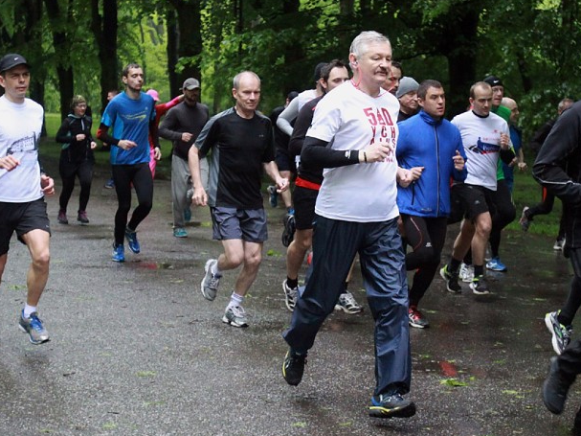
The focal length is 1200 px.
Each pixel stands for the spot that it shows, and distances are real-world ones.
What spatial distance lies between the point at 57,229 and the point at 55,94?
59.4 meters

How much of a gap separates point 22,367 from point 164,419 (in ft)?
5.43

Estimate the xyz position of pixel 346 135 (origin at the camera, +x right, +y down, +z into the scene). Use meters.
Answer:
(0.31, -0.47, 6.79)

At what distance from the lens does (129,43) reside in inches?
1789

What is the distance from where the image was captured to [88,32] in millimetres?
40299

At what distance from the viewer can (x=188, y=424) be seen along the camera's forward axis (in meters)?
6.38

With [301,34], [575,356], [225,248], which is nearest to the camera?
[575,356]

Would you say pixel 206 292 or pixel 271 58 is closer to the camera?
pixel 206 292

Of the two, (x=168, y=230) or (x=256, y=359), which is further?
(x=168, y=230)

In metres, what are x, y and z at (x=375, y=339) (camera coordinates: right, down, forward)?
(0.47, 0.68, 6.69)

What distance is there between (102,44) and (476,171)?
25.7 meters

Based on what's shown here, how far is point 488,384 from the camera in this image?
7.48m

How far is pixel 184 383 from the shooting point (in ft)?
24.1

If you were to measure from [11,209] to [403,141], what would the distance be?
3.05 meters

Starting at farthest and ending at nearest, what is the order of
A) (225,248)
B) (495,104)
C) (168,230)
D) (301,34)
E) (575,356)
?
(301,34)
(168,230)
(495,104)
(225,248)
(575,356)

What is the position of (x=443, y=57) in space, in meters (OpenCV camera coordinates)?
(3.09, -3.23, 24.23)

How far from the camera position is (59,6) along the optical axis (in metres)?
38.9

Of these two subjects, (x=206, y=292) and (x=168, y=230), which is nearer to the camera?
(x=206, y=292)

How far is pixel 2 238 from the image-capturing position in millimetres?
8447

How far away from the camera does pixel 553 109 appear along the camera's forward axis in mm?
17106

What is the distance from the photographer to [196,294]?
1092 centimetres

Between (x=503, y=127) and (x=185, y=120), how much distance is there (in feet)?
15.0

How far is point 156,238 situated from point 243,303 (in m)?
5.21
